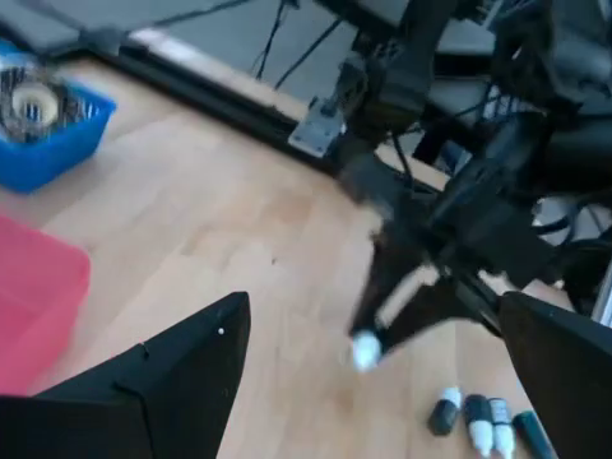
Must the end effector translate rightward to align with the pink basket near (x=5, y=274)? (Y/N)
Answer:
N
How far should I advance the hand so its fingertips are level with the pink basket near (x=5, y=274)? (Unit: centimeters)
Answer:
14.4
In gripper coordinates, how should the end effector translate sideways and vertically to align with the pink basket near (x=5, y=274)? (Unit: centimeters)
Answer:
22.5 to the left; 6.0 down
